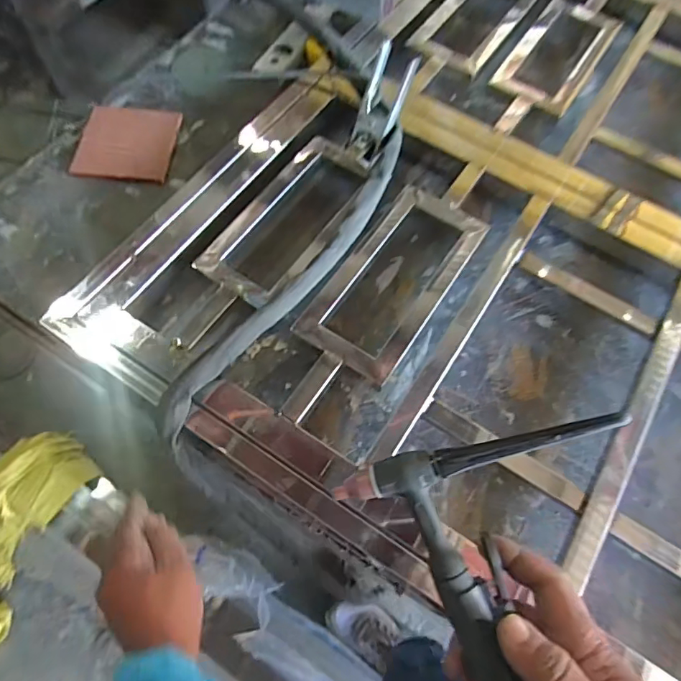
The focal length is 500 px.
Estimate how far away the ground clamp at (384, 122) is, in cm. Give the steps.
Opposite edges: (390, 40), (350, 147)
Actual size ≈ 16.0 cm
Size in the image = √((390 − 350)² + (147 − 40)²) = 114 px
Depth = focal length × actual size ÷ size in the image = 500 × 16.0 ÷ 114 = 70.2 cm
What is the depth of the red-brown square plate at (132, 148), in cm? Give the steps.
Opposite edges: (79, 140), (175, 148)
Actual size ≈ 14.7 cm
Size in the image = √((175 − 79)² + (148 − 140)²) = 96 px
Depth = focal length × actual size ÷ size in the image = 500 × 14.7 ÷ 96 = 76.6 cm
